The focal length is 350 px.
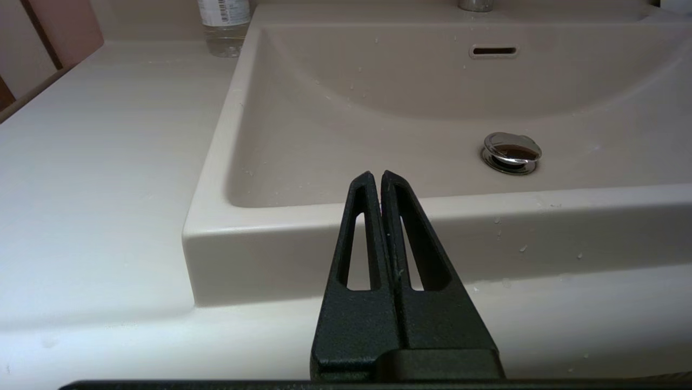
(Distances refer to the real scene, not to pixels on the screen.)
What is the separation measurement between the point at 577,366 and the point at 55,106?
0.500 metres

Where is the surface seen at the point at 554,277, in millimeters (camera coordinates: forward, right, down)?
(208, 125, 47)

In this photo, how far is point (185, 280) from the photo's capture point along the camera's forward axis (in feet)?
0.682

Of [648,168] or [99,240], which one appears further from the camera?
[648,168]

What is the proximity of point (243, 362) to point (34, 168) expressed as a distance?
25.8 centimetres

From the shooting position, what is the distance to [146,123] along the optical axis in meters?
0.343

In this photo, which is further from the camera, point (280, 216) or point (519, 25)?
point (519, 25)

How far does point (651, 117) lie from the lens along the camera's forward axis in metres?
0.451

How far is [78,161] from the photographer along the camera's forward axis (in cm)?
29.6

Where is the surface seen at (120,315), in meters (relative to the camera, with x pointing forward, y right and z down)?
(0.191, -0.124, 0.064)

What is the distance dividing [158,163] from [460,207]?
24.9 centimetres

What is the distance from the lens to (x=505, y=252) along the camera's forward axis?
19.1 centimetres

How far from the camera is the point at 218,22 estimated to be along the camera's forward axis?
45.1 centimetres

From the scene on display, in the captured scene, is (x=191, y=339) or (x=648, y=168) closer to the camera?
(x=191, y=339)

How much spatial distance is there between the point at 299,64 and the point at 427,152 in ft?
0.635

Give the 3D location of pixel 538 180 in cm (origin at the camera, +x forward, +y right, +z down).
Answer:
(39.9, 22.0, -2.2)

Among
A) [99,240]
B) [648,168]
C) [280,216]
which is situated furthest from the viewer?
[648,168]

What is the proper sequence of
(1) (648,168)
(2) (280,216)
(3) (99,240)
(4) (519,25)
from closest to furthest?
(2) (280,216)
(3) (99,240)
(1) (648,168)
(4) (519,25)

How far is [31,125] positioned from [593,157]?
0.611m

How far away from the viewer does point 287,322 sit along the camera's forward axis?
0.186m

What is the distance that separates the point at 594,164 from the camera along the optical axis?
0.410 meters

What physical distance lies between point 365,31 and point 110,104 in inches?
11.86

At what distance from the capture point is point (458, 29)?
0.446 m
